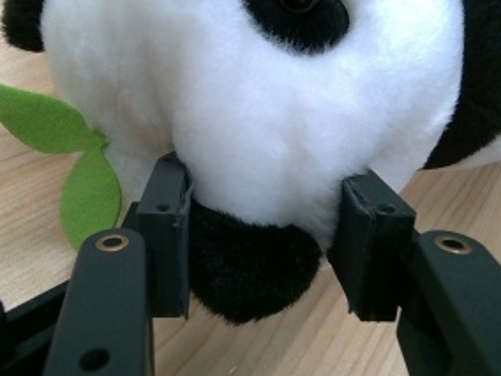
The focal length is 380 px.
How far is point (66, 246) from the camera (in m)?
0.14
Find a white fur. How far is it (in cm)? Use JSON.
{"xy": [277, 119], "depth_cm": 9.7}
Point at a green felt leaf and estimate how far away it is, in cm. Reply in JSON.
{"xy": [37, 117], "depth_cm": 12.5}
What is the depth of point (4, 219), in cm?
13.4
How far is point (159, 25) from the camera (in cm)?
9.7
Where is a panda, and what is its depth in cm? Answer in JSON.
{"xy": [306, 75], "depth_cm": 9.4}
